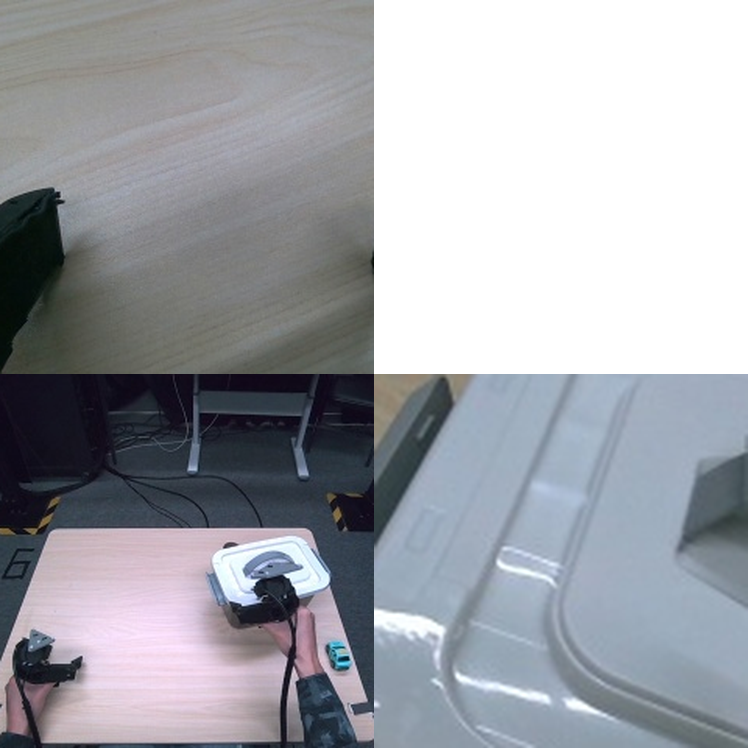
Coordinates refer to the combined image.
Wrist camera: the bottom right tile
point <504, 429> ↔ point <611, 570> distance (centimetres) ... 5
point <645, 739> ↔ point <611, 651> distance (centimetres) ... 2
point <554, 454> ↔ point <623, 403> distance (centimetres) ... 3
